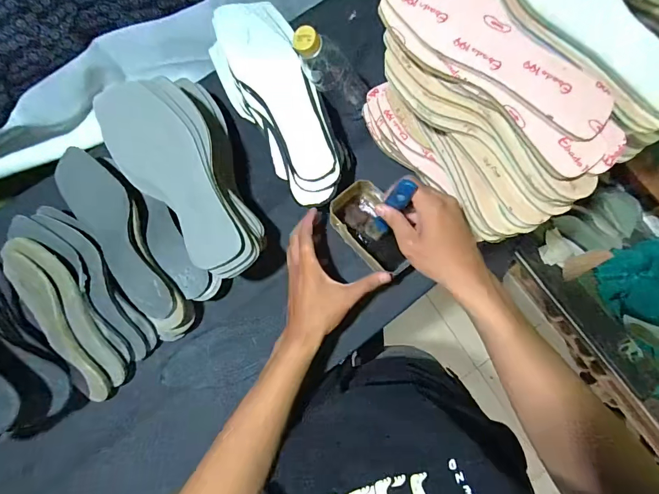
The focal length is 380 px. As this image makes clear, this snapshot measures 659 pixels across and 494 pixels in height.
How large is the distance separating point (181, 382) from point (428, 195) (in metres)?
0.405

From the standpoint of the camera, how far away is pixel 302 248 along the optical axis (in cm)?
48.2

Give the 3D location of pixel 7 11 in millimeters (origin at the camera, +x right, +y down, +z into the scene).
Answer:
(-444, -324, 525)

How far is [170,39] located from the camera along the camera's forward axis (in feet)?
2.337

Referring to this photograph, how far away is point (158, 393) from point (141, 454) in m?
0.077

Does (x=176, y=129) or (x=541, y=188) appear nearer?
(x=541, y=188)

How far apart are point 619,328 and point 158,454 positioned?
2.879ft

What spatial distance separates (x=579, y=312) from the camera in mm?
819

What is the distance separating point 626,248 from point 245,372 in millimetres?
819

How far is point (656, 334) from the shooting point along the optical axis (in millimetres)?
777

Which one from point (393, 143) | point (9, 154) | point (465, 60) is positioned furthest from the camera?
point (9, 154)

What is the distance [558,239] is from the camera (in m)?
0.821

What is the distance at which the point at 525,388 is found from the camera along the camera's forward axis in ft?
1.192

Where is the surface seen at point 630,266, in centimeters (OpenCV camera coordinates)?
(63.0, 4.1, 79.8)

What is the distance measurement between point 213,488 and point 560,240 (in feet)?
2.641

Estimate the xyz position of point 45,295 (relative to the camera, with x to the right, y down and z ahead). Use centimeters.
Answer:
(-38.2, 6.5, 51.2)

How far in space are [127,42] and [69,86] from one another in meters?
0.129

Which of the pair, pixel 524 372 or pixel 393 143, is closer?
pixel 524 372

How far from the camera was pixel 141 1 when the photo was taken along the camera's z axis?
60.9 cm

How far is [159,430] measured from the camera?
1.655ft

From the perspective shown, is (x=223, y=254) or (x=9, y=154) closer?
(x=223, y=254)

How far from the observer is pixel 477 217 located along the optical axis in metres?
0.436

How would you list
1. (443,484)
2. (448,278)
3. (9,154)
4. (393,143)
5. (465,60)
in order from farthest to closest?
(9,154), (393,143), (448,278), (465,60), (443,484)
